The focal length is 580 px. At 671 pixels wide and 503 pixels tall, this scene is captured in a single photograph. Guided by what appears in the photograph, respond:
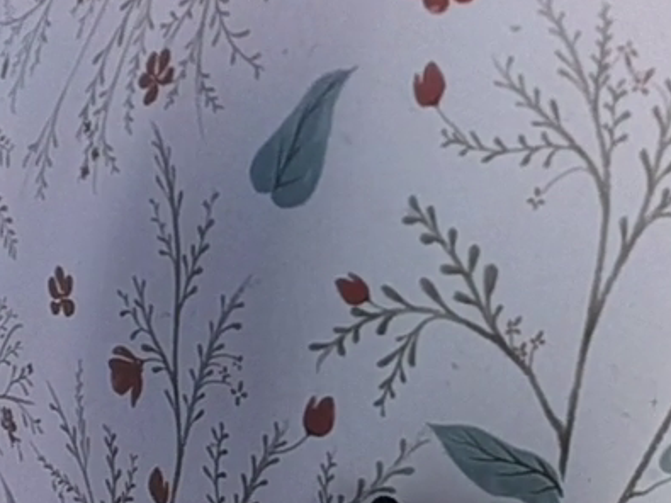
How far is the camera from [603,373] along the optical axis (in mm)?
87

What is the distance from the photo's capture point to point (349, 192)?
11.4 cm

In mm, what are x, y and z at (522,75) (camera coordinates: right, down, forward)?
(32, -32, 95)

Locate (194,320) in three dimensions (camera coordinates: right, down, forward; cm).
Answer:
(-3.4, 1.6, 13.6)

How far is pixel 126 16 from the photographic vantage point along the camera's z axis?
15.6 cm

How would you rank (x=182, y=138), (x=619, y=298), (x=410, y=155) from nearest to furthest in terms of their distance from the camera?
(x=619, y=298) < (x=410, y=155) < (x=182, y=138)

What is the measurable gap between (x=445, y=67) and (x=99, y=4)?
0.401 feet

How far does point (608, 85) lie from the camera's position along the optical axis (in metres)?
0.09

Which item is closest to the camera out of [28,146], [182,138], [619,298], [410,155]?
[619,298]

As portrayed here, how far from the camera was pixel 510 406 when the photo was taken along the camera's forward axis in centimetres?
9.6

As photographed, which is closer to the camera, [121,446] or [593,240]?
[593,240]

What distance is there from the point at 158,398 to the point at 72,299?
0.05 m

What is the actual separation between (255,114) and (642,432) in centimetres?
10.1

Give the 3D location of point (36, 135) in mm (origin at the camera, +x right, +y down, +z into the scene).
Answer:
(-104, -41, 181)

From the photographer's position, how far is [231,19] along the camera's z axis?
0.13 m

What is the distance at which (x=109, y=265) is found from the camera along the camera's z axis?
15.5 centimetres

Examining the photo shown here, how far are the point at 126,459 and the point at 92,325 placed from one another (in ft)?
0.13

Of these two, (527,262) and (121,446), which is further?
(121,446)

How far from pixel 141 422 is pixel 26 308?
7.1cm

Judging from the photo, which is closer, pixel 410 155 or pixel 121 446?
pixel 410 155

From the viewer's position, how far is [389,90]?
4.31 inches

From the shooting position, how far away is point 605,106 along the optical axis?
0.287 feet

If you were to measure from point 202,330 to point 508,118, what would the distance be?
0.08 m
